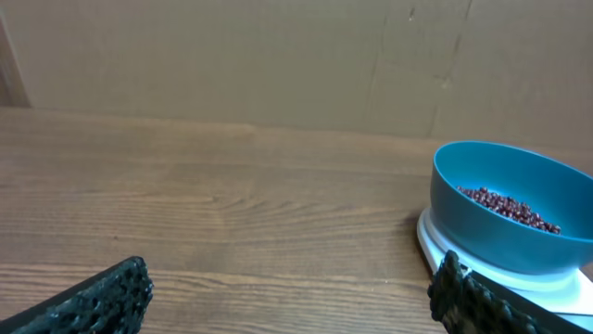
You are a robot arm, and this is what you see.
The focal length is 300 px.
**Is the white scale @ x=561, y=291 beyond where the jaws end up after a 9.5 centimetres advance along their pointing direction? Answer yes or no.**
yes

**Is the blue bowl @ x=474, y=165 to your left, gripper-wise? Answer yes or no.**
no

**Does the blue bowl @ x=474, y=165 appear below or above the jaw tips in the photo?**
above

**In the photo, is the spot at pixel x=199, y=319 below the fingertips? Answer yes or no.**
yes

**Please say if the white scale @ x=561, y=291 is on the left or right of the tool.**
right

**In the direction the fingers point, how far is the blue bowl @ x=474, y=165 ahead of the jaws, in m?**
0.267 metres

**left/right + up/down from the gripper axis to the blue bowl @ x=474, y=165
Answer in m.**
right: 0.222 metres; down: 0.090 metres

